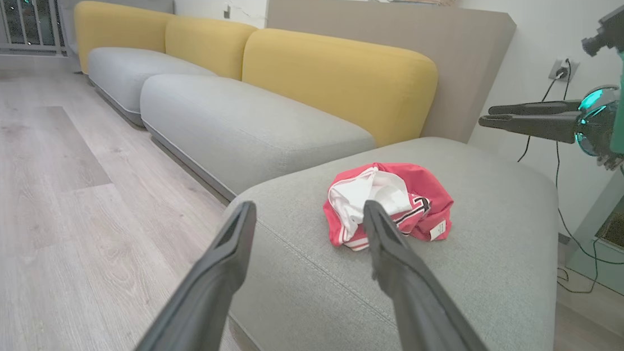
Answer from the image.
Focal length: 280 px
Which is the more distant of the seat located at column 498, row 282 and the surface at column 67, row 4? surface at column 67, row 4
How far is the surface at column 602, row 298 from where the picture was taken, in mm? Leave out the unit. 935
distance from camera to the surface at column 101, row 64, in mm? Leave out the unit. 1843
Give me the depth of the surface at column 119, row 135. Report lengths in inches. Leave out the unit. 59.0
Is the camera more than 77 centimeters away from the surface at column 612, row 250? Yes.
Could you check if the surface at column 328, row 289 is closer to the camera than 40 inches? Yes.
